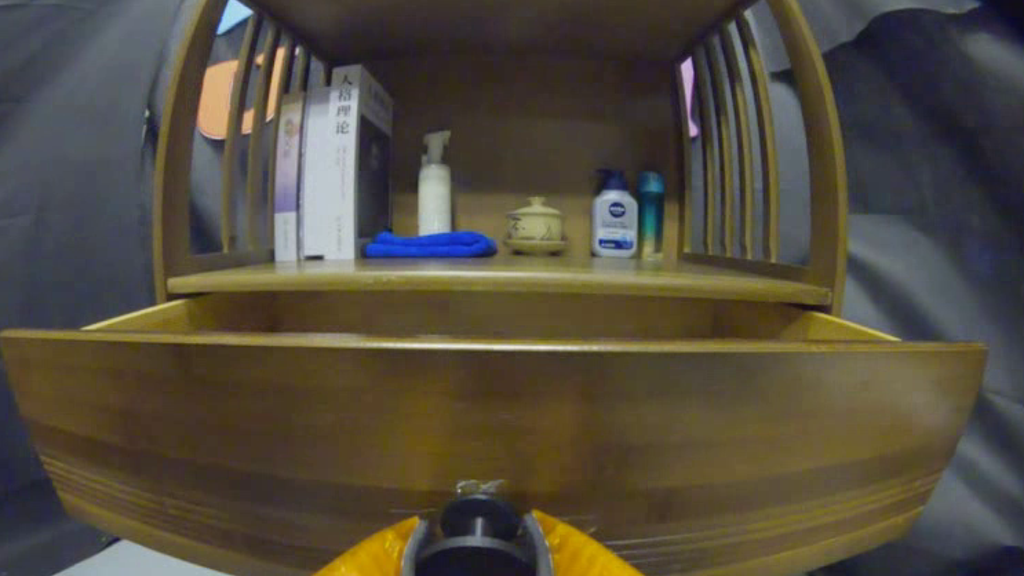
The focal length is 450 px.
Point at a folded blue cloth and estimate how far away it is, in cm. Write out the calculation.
Position in the image: (430, 244)
Opposite edges: (367, 245), (496, 245)
Size in pixels = 496 - 367 = 129 px
Real size ≈ 14.4 cm
Depth = focal length × real size / size in pixels = 450 × 14.4 / 129 = 50.2 cm
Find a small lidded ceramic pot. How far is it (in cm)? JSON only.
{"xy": [535, 228], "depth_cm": 52.7}
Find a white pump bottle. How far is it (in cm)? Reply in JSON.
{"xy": [434, 188], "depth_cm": 54.9}
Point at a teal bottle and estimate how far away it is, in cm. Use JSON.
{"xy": [649, 212], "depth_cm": 56.5}
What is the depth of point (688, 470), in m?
0.134
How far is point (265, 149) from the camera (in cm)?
43.5
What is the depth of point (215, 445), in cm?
13.7
